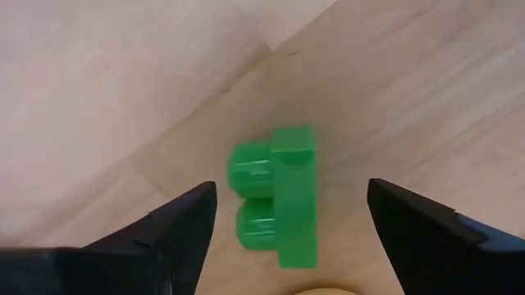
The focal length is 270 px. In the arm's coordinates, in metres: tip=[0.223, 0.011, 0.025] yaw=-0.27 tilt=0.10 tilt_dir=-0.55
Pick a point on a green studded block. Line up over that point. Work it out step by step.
Green studded block: pixel (278, 197)
Where the gripper would land: (288, 193)
Error right in the picture ≈ -0.004 m
Error up in the picture ≈ -0.002 m
Picture right, in the arm's axes = (cos(yaw), sin(yaw)) = (cos(-0.27), sin(-0.27)) = (0.964, -0.267)
Picture up, in the arm's axes = (-sin(yaw), cos(yaw)) = (0.267, 0.964)
Move = error right × picture right + error up × picture up = -0.004 × (0.964, -0.267) + (-0.002) × (0.267, 0.964) = (-0.004, -0.001) m
Goal = tip + move = (0.223, 0.011) + (-0.004, -0.001) = (0.219, 0.010) m
Distance to move = √((-0.004)² + (-0.001)²) = 0.004 m
Lined up to begin with (within 0.02 m)? 0.004 < 0.02, so yes
